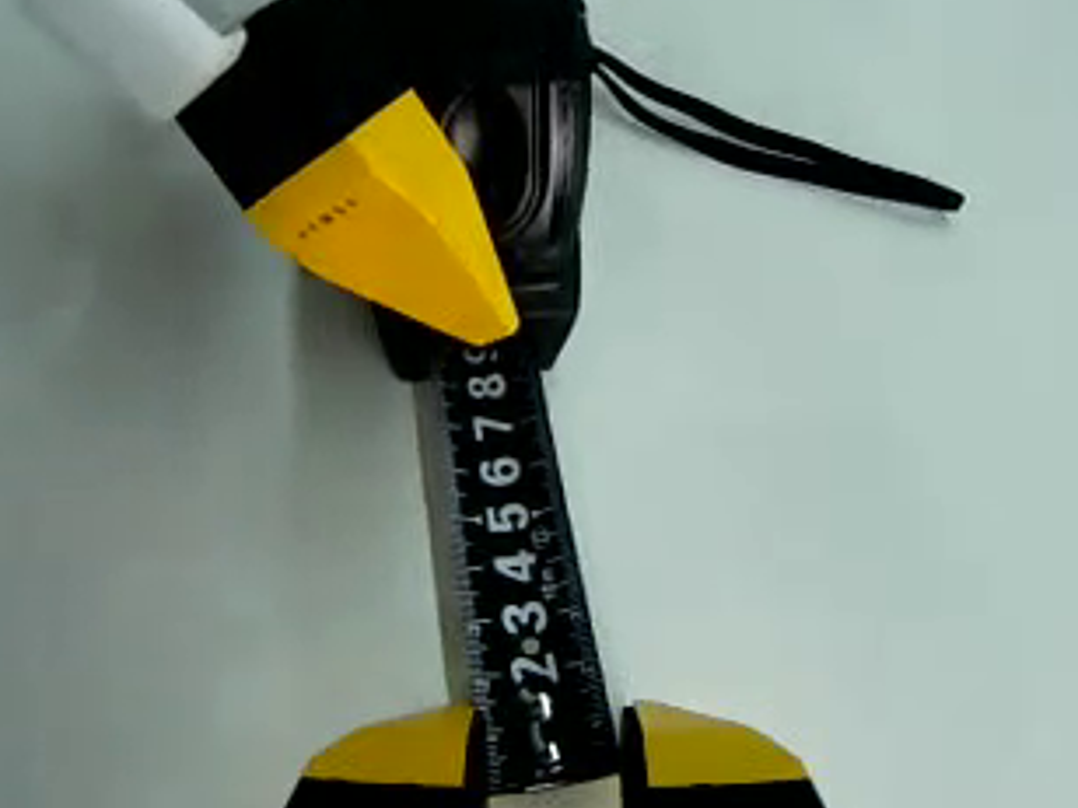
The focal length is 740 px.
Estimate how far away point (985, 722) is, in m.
0.13
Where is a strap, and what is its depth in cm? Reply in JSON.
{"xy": [733, 141], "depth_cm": 21.9}
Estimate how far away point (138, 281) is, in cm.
17.1
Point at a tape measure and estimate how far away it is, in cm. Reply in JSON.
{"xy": [505, 526], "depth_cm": 13.7}
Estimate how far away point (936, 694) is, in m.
0.13
